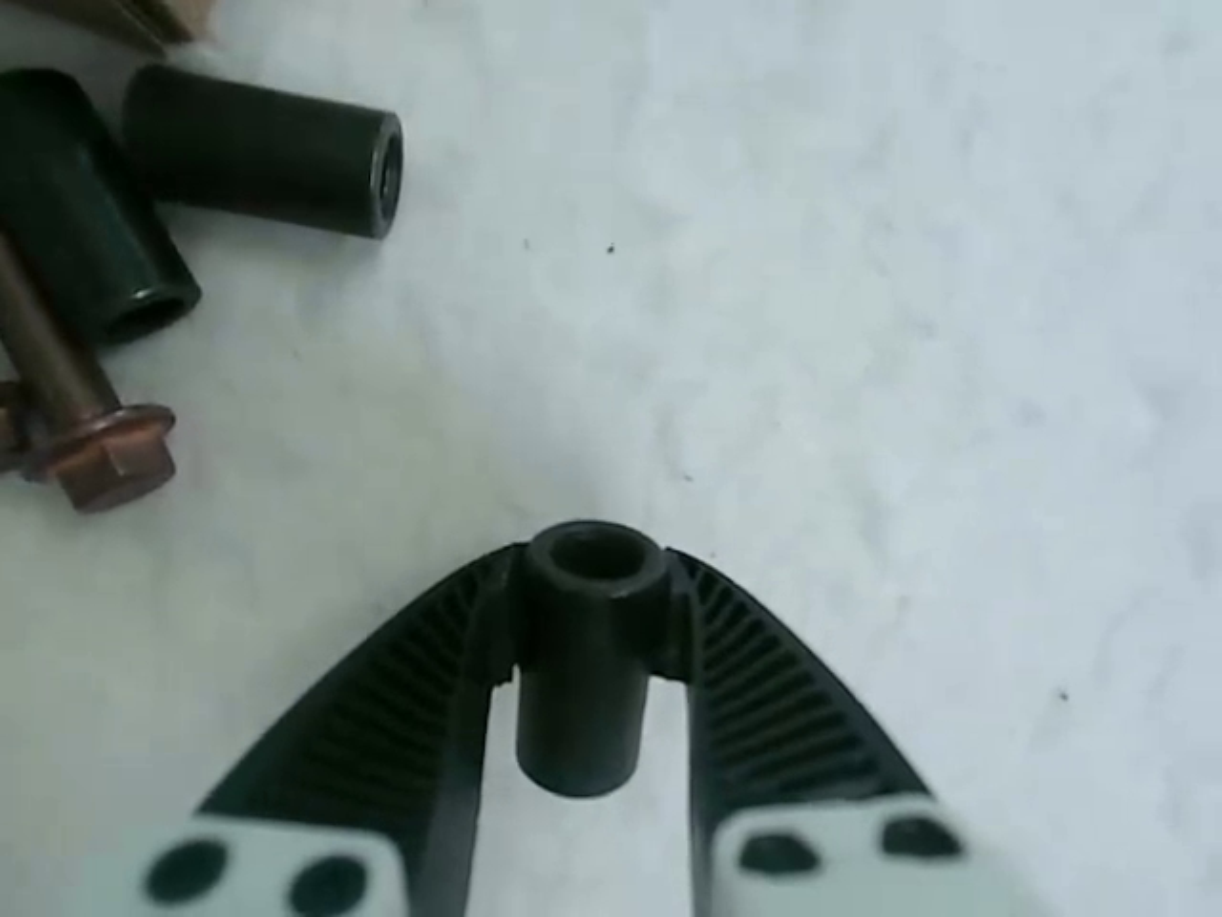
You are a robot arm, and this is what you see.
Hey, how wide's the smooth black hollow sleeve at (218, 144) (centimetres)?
Roughly 1.9 cm.
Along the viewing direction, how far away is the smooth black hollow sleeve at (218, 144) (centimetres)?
Roughly 12.9 cm.
